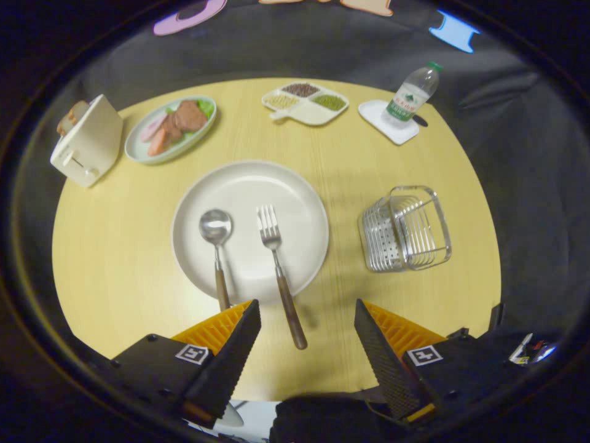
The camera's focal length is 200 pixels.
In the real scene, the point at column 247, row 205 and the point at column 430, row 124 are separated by 55.5 cm, point to point.
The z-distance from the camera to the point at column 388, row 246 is 21.7 cm.
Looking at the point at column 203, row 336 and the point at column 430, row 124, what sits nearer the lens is the point at column 203, row 336.
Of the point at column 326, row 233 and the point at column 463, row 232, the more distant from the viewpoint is the point at column 463, row 232.
